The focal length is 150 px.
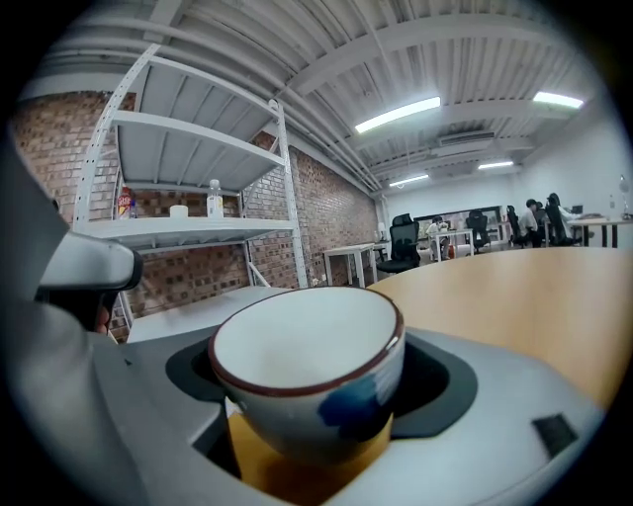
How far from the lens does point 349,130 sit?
2.15 m

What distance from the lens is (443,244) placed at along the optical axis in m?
2.82

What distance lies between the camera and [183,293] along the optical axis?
0.78 meters

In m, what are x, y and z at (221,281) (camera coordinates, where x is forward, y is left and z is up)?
(1.010, 0.731, -0.218)

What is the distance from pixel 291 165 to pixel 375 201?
361.9 cm

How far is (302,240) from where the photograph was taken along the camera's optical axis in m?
1.76

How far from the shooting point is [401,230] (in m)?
1.96

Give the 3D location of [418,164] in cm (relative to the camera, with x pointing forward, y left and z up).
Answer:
(290.4, -246.2, 213.8)

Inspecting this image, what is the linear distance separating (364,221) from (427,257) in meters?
1.94

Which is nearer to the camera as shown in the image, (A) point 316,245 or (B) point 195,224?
(B) point 195,224

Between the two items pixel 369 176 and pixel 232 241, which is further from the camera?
pixel 369 176

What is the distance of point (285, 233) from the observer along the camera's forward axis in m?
1.57

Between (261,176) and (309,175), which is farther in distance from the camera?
(309,175)

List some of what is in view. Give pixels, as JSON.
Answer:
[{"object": "cup", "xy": [308, 380]}]

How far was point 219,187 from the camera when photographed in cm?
53.1

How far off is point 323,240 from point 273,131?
157.3cm

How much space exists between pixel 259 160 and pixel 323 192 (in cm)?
167.1

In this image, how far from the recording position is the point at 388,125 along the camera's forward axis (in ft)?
6.27
